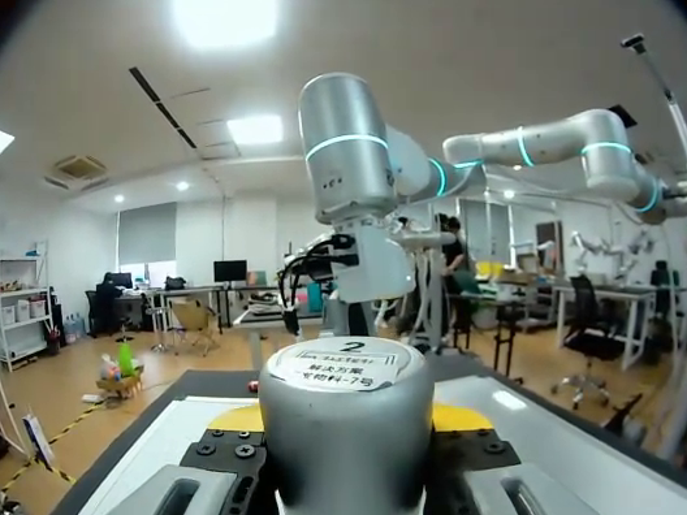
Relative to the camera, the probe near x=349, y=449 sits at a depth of 5 cm.
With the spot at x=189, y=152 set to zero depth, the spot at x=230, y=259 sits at 158 cm.
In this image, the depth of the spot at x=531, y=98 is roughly 194 cm.
